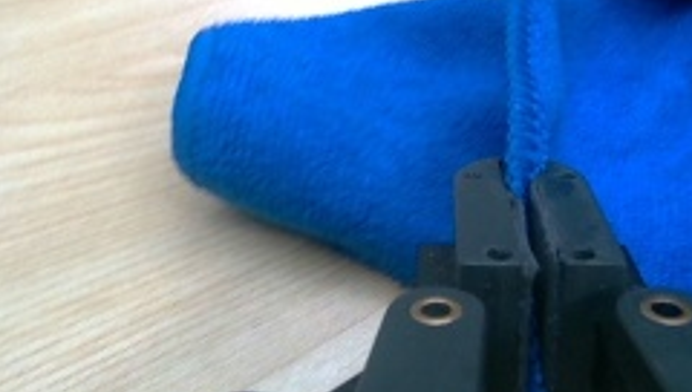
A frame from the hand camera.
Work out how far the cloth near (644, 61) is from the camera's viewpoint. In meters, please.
roughly 0.16 meters

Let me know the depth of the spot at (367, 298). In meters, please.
roughly 0.15 meters

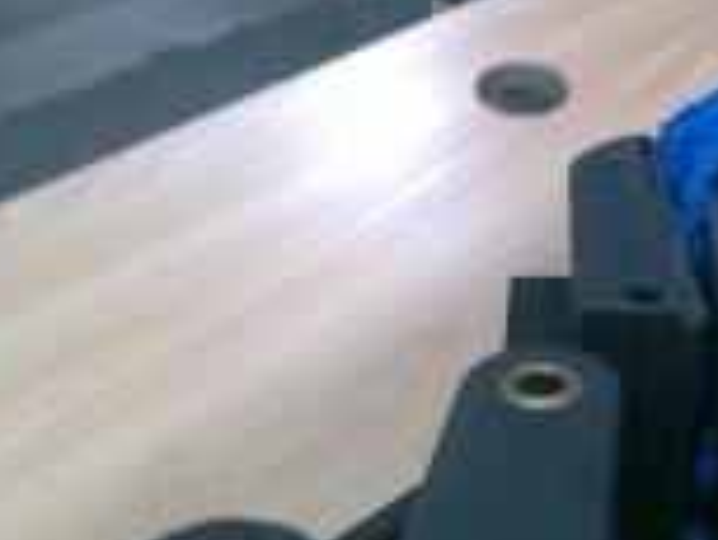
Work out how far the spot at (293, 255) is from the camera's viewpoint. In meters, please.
roughly 0.44 meters

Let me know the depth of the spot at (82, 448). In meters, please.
roughly 0.38 meters

